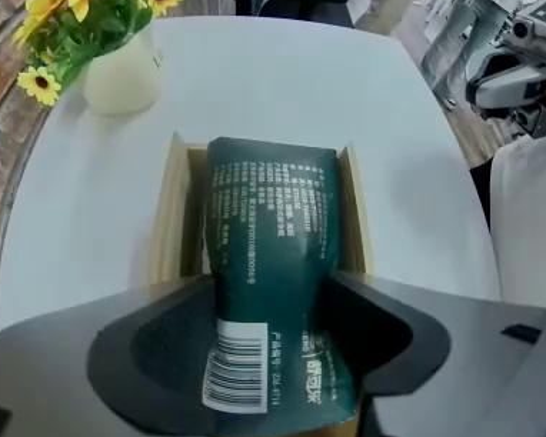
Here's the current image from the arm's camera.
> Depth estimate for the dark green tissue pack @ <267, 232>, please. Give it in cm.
Looks like 10.1 centimetres.
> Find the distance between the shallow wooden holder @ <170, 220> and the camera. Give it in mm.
The shallow wooden holder @ <170, 220> sits about 117 millimetres away.
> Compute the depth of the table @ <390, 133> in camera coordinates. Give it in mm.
That's 243 millimetres.
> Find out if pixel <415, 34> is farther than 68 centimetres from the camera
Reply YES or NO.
YES
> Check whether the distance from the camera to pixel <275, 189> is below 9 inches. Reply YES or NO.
YES
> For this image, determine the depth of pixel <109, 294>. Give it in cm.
About 16.6 centimetres.
